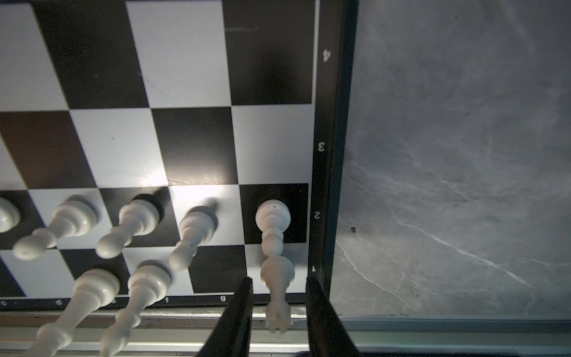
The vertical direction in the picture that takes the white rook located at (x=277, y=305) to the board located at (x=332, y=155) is up.
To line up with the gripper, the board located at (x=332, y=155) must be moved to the left in this image.
